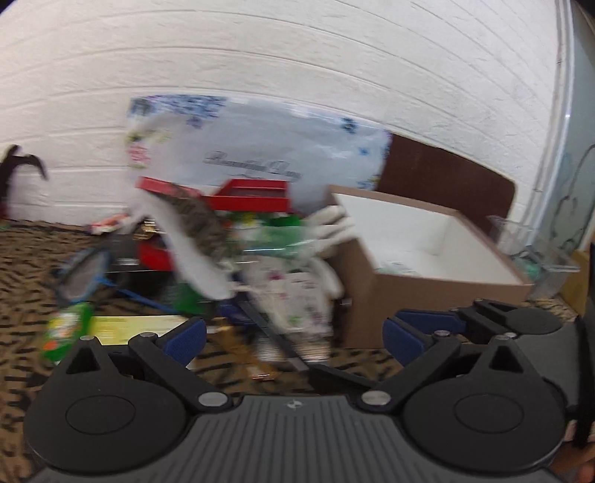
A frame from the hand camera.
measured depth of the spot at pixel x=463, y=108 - 510 millimeters
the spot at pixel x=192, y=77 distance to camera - 388 millimeters
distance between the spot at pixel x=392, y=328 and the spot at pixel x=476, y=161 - 699 millimeters
